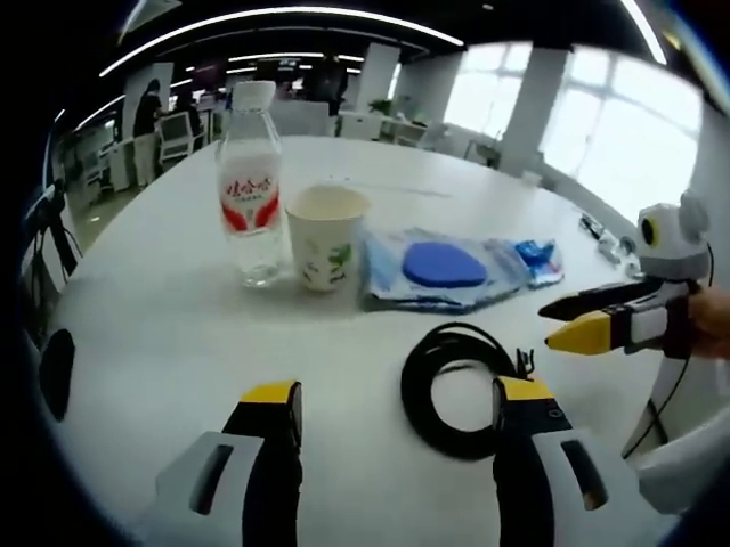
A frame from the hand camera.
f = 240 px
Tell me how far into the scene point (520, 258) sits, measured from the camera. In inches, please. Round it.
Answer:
About 12 inches.
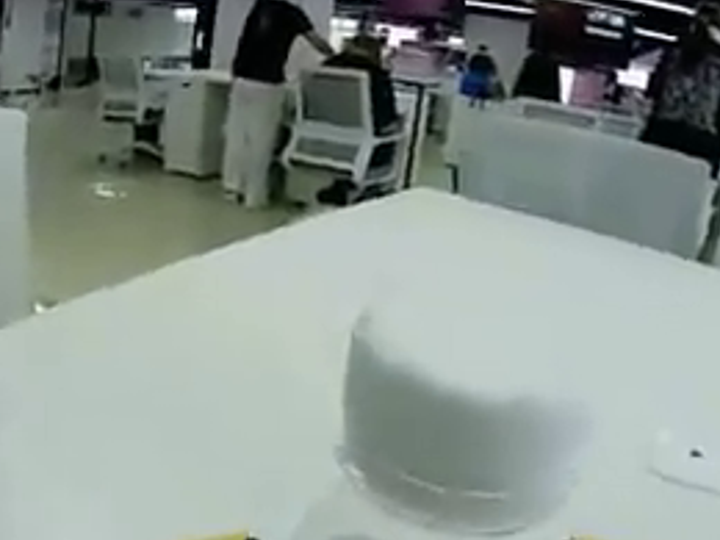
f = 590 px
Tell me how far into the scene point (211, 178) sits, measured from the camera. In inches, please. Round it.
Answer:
About 159 inches.
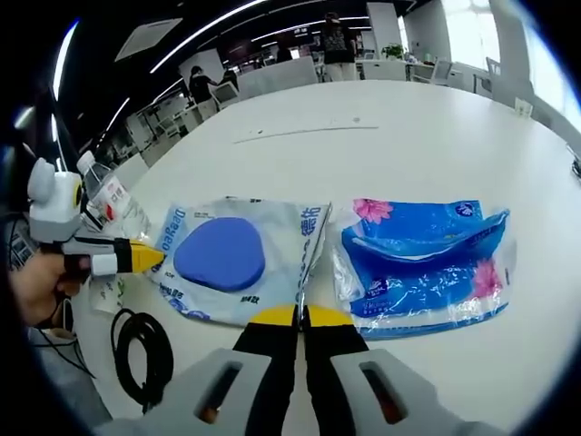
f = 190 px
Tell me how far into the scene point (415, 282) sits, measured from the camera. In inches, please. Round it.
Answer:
About 4 inches.
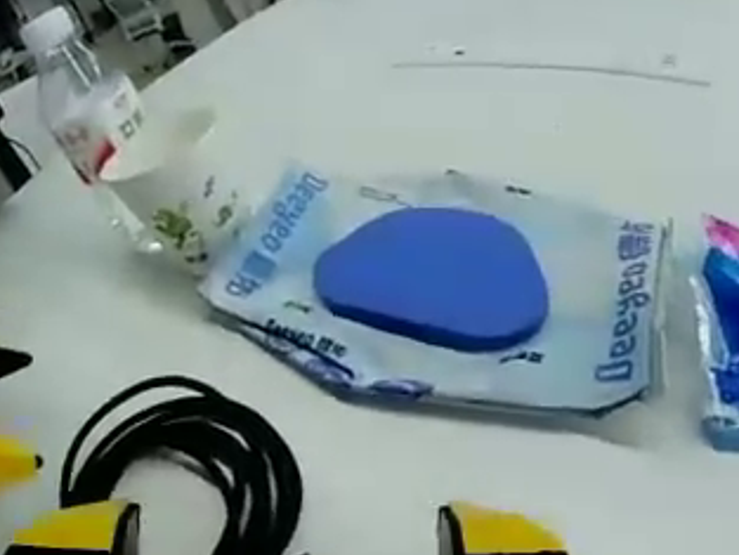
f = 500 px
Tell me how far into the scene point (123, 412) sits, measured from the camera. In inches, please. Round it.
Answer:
About 9 inches.
